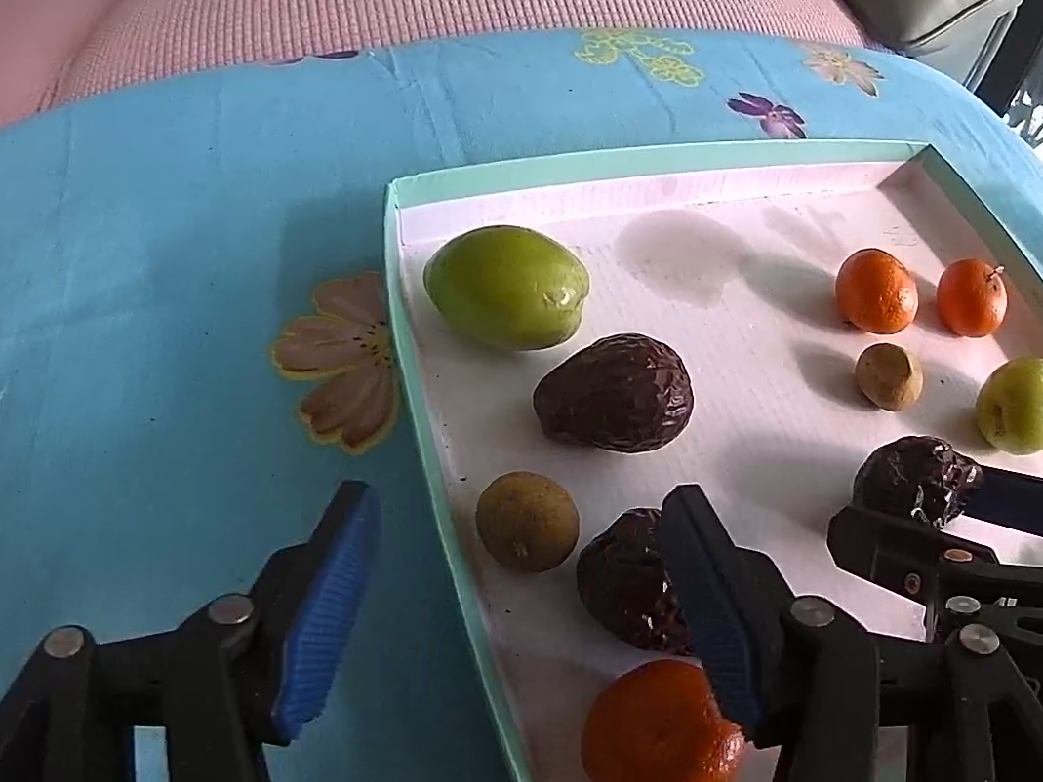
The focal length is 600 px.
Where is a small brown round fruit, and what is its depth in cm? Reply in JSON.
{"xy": [525, 523], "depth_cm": 14.1}
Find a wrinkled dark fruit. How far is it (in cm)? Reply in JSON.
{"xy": [628, 589], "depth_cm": 12.8}
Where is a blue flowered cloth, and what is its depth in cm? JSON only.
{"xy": [64, 331], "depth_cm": 18.6}
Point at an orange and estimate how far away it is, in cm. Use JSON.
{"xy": [657, 734], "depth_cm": 10.4}
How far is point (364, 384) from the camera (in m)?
0.188
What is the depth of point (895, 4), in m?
0.438
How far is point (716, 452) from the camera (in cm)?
17.9
